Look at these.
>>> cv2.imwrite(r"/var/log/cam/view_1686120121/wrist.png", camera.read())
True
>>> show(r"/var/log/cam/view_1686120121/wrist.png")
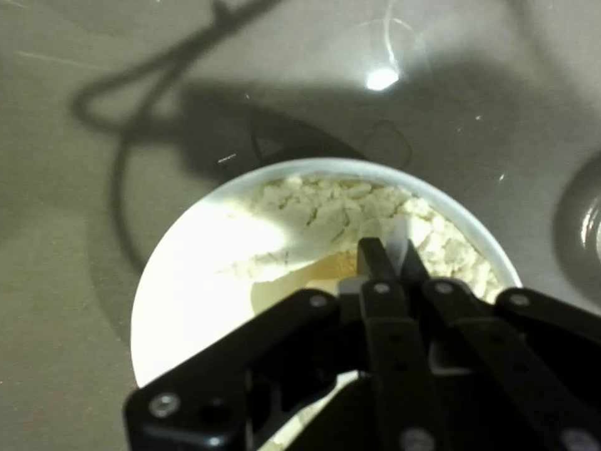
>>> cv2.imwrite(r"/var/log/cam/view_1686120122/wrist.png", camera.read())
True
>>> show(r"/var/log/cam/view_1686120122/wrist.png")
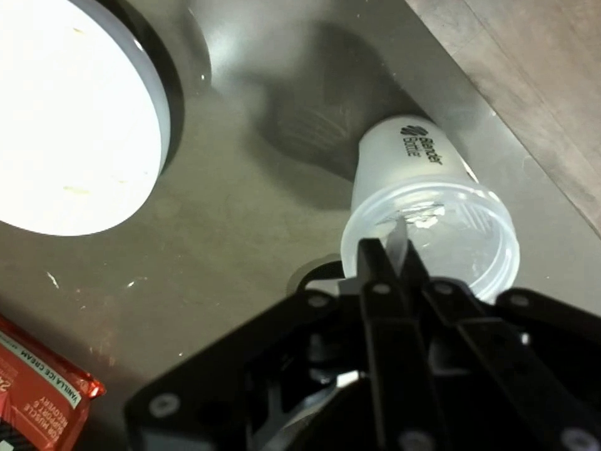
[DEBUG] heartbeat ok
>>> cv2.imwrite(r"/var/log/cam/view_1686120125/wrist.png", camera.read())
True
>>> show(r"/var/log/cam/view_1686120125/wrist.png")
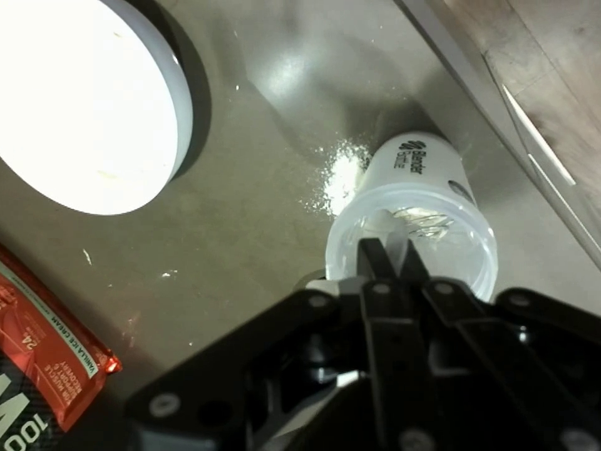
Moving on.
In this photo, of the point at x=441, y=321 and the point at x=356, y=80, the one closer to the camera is the point at x=441, y=321.
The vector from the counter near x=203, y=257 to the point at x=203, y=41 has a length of 196 mm.
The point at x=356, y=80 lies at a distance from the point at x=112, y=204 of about 205 mm.
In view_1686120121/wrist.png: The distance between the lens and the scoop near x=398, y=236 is 167 mm.
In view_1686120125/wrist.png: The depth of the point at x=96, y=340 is 531 mm.
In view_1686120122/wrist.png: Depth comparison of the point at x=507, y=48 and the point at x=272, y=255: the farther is the point at x=507, y=48.
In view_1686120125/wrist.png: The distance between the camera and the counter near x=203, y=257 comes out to 442 mm.
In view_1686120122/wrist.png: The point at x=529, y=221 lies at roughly 362 mm from the camera.
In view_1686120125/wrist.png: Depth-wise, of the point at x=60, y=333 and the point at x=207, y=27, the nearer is the point at x=207, y=27.
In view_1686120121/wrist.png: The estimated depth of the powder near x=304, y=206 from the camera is 188 mm.
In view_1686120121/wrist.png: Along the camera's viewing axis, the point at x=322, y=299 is 120 mm out.
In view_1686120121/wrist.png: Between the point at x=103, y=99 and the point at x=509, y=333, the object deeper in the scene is the point at x=103, y=99.
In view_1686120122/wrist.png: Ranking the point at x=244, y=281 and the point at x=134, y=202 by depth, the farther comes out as the point at x=244, y=281.
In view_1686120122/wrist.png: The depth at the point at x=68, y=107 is 280 mm.
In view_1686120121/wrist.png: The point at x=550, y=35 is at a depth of 217 mm.
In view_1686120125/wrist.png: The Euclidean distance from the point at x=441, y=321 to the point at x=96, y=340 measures 509 mm.
